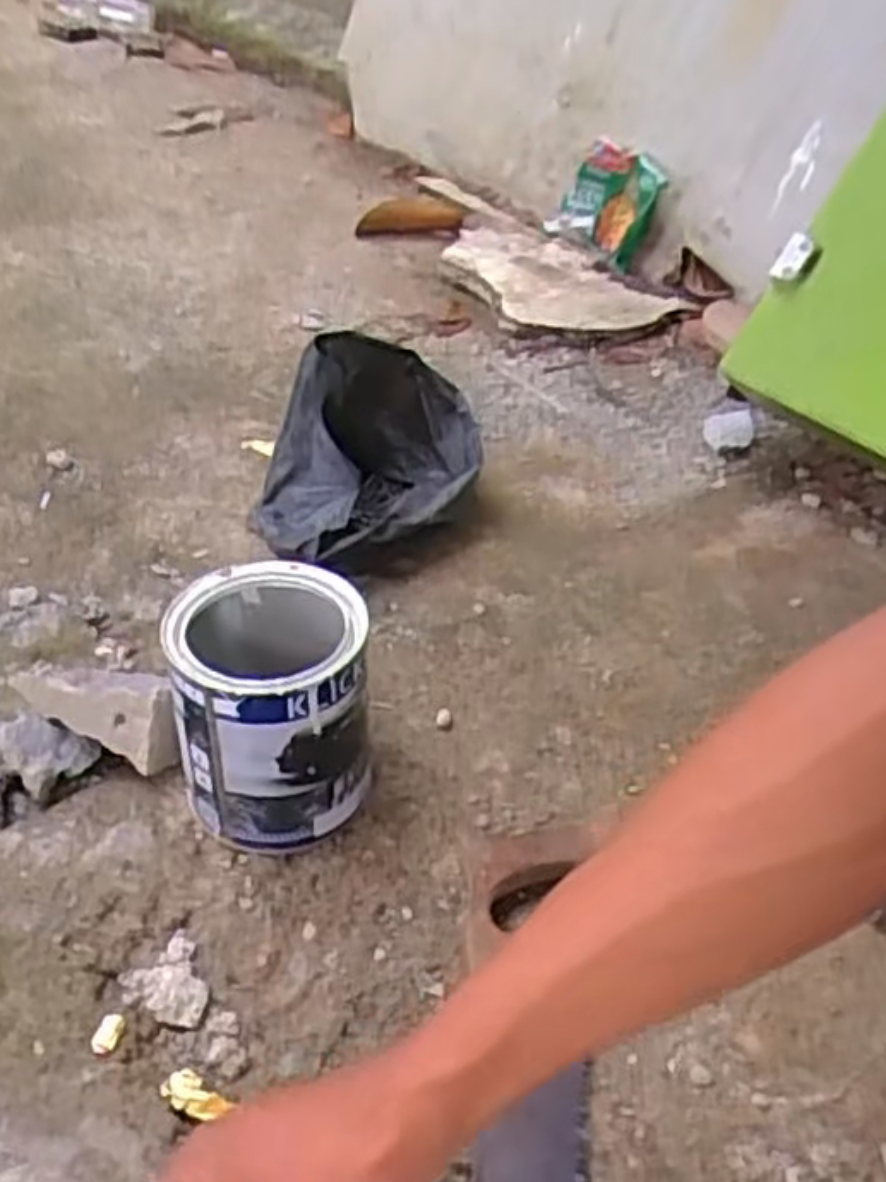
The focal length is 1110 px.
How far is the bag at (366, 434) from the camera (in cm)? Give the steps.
Edges: (391, 342), (323, 565)
True span ≈ 17.8 cm
Apparent span = √((391 - 323)² + (565 - 342)²) = 233 px
Distance = focal length · true span / apparent span = 1110 · 17.8 / 233 = 84.8 cm
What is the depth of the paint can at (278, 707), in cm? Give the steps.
Edges: (265, 560), (265, 852)
True span ≈ 16.8 cm
Apparent span = 852 - 560 = 292 px
Distance = focal length · true span / apparent span = 1110 · 16.8 / 292 = 63.9 cm
